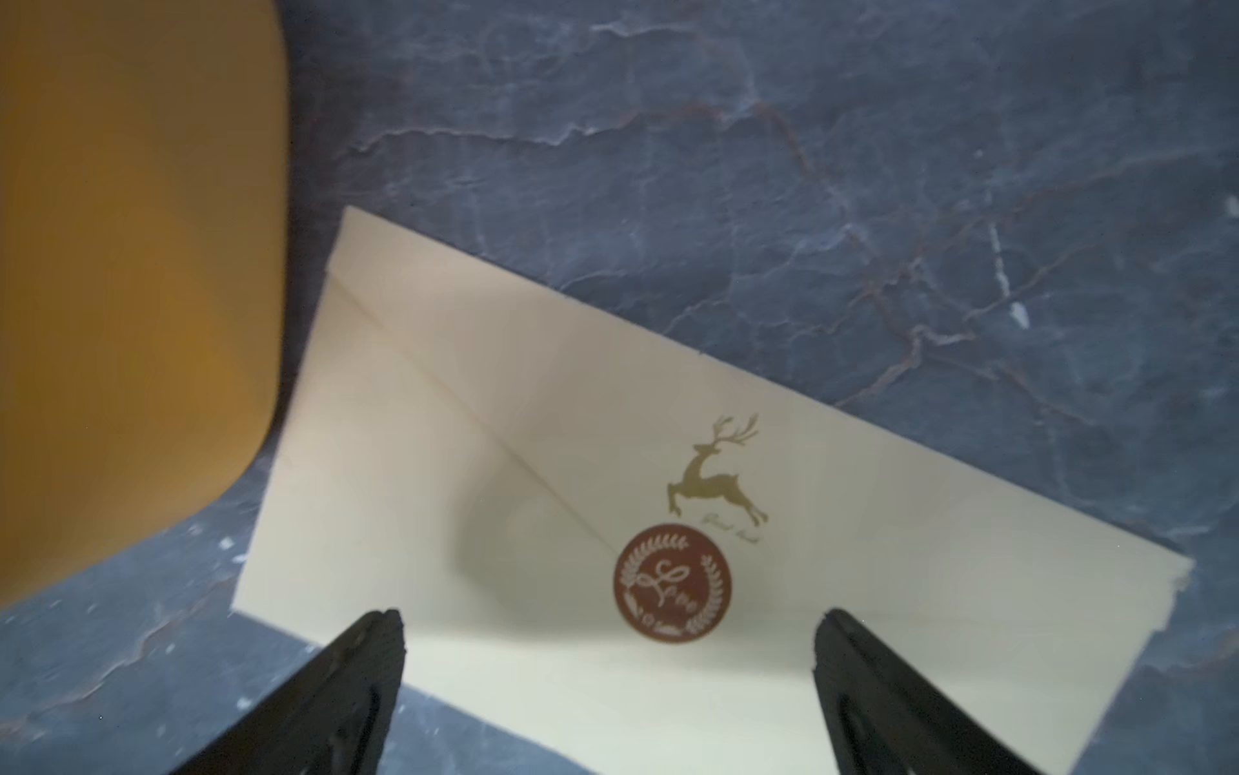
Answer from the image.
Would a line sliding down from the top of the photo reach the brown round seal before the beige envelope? no
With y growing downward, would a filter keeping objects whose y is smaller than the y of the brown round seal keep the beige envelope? yes
